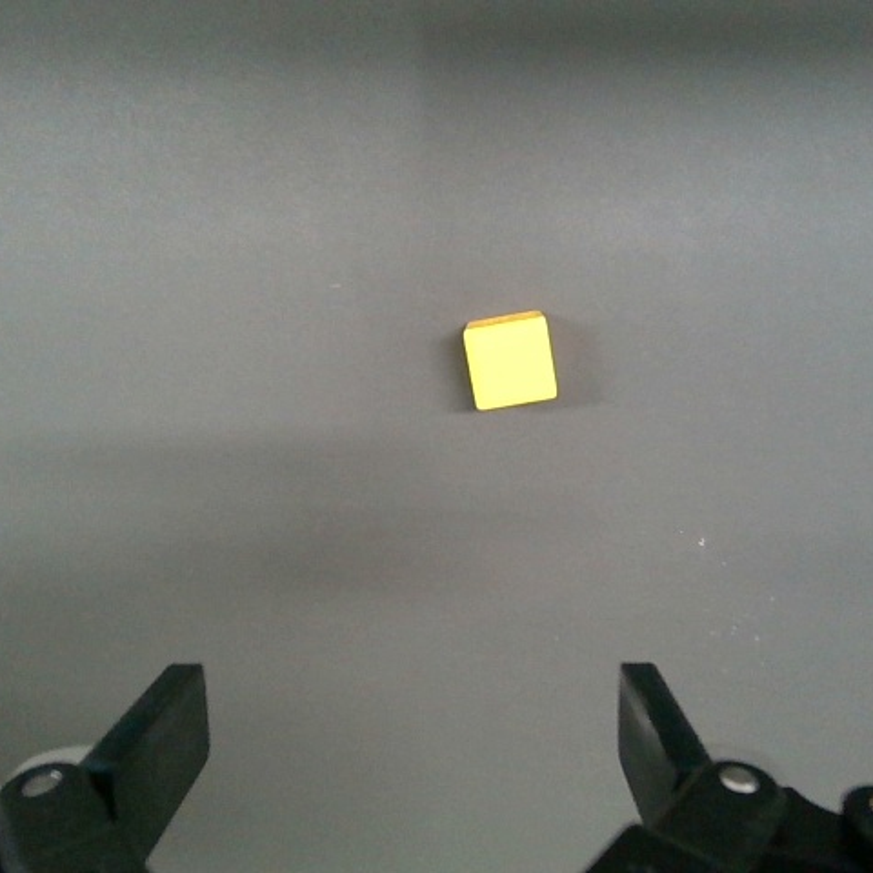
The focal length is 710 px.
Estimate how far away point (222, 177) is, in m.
0.45
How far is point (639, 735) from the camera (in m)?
0.13
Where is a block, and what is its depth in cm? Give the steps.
Location: (510, 359)
Edge pixels: (502, 314), (517, 406)
Apparent span = √((517 - 502)² + (406 - 314)²) = 93 px
Actual span ≈ 5.6 cm
Depth = focal length × actual span / apparent span = 710 × 5.6 / 93 = 42.8 cm
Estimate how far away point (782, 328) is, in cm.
45.4
